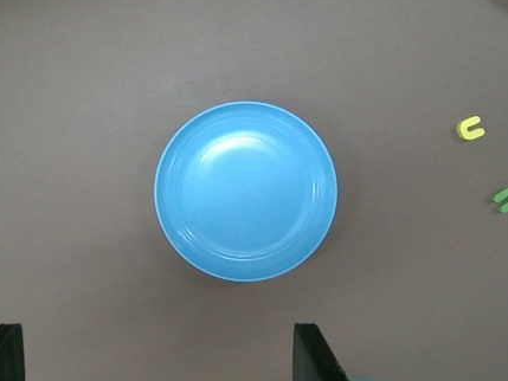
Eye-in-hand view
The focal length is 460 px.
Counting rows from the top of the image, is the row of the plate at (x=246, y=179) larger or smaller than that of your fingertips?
smaller
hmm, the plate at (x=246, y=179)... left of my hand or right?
right
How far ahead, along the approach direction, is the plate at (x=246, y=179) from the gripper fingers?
35.7 cm
